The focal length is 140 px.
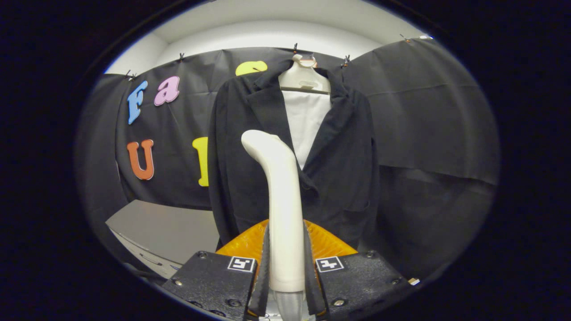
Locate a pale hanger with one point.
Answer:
[304, 80]

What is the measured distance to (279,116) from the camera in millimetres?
274

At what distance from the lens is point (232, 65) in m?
0.592

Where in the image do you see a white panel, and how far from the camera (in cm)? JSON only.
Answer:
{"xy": [306, 125], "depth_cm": 29.9}

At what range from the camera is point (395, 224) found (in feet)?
1.554

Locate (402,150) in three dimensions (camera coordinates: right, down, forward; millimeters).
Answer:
(449, -57, 436)

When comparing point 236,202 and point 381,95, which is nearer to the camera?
point 236,202

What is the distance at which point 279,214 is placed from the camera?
112 millimetres

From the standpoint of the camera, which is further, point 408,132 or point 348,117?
point 408,132

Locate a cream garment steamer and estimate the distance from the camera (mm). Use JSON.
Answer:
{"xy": [279, 196], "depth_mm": 120}

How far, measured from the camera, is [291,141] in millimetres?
281

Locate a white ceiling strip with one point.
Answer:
(267, 35)

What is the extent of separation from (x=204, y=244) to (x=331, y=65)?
1232mm

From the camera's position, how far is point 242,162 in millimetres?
273

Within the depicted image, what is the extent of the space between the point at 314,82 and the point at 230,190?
352 millimetres

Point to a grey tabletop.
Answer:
(165,227)

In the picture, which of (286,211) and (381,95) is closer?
(286,211)

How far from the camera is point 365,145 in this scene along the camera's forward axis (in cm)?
31.2

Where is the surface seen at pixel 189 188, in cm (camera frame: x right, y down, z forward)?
(-59.0, 17.5, 68.3)

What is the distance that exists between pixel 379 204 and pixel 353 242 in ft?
1.238

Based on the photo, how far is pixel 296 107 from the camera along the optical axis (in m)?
0.292

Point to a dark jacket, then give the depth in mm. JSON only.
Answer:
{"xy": [343, 169], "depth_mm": 303}

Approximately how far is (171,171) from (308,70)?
881 mm
